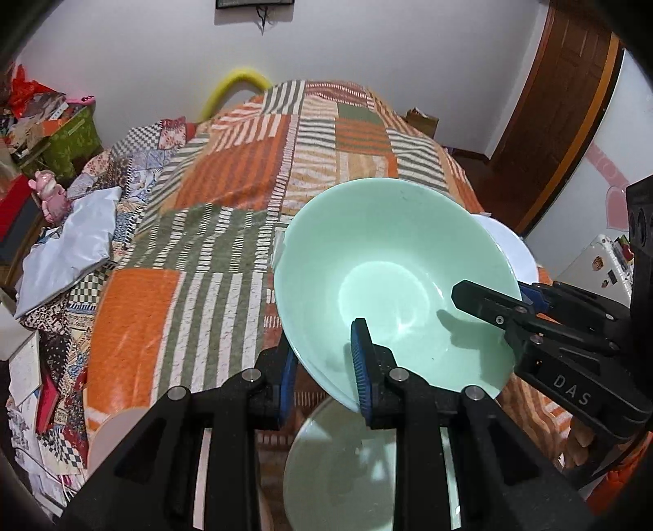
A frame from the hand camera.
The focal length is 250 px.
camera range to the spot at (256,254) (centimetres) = 28
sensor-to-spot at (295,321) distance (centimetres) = 11
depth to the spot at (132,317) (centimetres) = 21
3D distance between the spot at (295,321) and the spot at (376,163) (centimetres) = 40
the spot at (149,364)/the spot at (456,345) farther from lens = spot at (149,364)
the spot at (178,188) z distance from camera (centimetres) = 36
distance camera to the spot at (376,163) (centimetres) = 43
